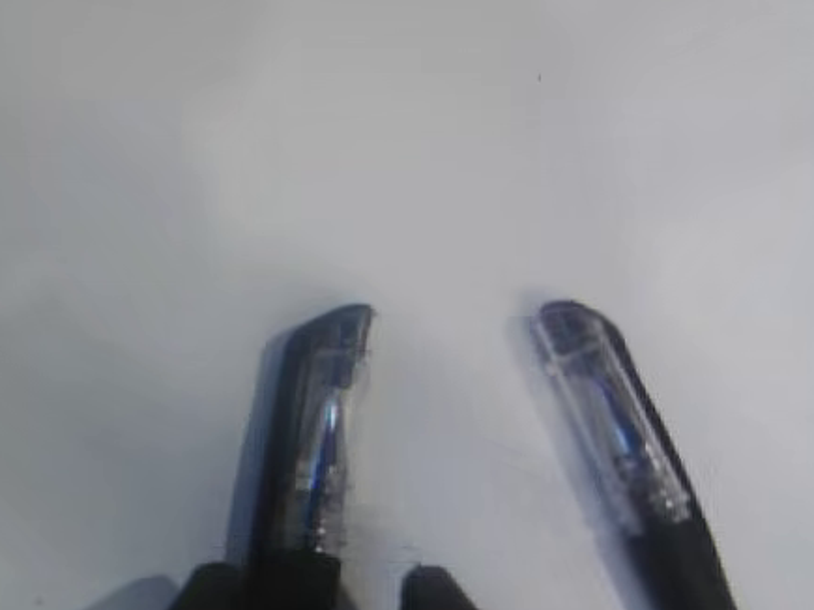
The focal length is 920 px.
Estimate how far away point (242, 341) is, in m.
0.137
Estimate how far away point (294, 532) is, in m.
0.123
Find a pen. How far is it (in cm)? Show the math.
Position in the image: (635, 464)
Edges: (656, 605), (722, 575)
Apparent span = √((722 − 656)² + (605 − 575)²) = 72 px
Physical span ≈ 1.1 cm
Distance = focal length × physical span ÷ apparent span = 920 × 1.1 ÷ 72 = 14.1 cm
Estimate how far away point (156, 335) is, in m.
0.134
